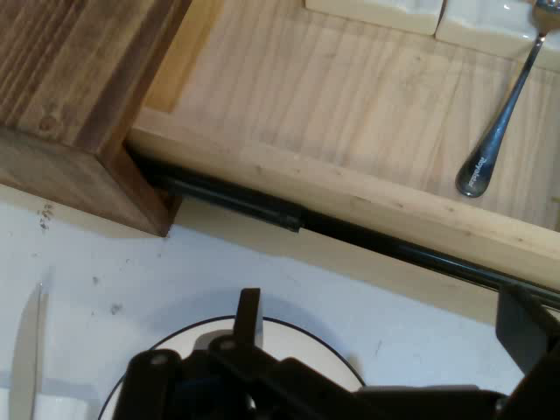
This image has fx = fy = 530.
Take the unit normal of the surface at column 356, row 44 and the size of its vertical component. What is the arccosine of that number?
About 2 degrees

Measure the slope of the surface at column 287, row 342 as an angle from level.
About 21 degrees

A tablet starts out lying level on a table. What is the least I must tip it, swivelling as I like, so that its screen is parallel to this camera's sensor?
About 22 degrees

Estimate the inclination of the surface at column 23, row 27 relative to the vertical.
About 88 degrees

